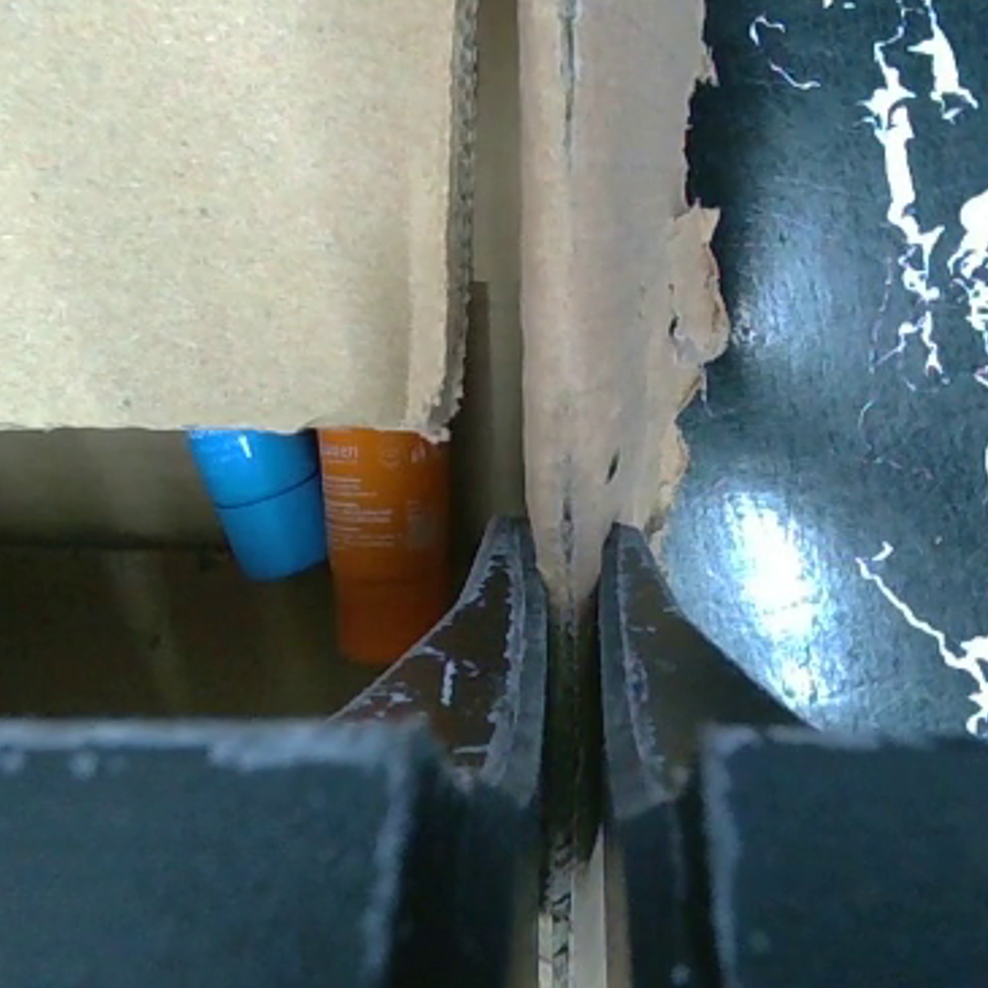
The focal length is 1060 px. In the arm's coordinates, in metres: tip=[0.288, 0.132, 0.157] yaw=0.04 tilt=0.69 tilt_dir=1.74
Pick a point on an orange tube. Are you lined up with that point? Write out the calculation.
Orange tube: pixel (385, 477)
Where the gripper would land, going straight down: (580, 558)
Offset right in the picture ≈ -0.058 m
Offset up in the picture ≈ -0.012 m (as if seen from straight overhead; perspective puts the point's pixel above the landing spot)
Picture right, in the arm's axes = (cos(yaw), sin(yaw)) = (cos(0.04), sin(0.04)) = (0.999, 0.040)
Picture up, in the arm's axes = (-sin(yaw), cos(yaw)) = (-0.040, 0.999)
Move = offset right × picture right + offset up × picture up = -0.058 × (0.999, 0.040) + (-0.012) × (-0.040, 0.999) = (-0.057, -0.014) m
Goal = tip + move = (0.288, 0.132) + (-0.057, -0.014) = (0.231, 0.118) m
Length of the move = √((-0.057)² + (-0.014)²) = 0.059 m
Lined up (within 0.02 m)? 0.059 ≥ 0.02, so no
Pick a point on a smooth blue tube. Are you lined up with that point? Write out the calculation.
Smooth blue tube: pixel (261, 475)
Where the gripper would land, going straight down: (580, 558)
Offset right in the picture ≈ -0.091 m
Offset up in the picture ≈ -0.012 m (as if seen from straight overhead; perspective puts the point's pixel above the landing spot)
Picture right, in the arm's axes = (cos(yaw), sin(yaw)) = (cos(0.04), sin(0.04)) = (0.999, 0.040)
Picture up, in the arm's axes = (-sin(yaw), cos(yaw)) = (-0.040, 0.999)
Move = offset right × picture right + offset up × picture up = -0.091 × (0.999, 0.040) + (-0.012) × (-0.040, 0.999) = (-0.090, -0.016) m
Goal = tip + move = (0.288, 0.132) + (-0.090, -0.016) = (0.198, 0.116) m
Length of the move = √((-0.090)² + (-0.016)²) = 0.091 m
Lined up (within 0.02 m)? 0.091 ≥ 0.02, so no
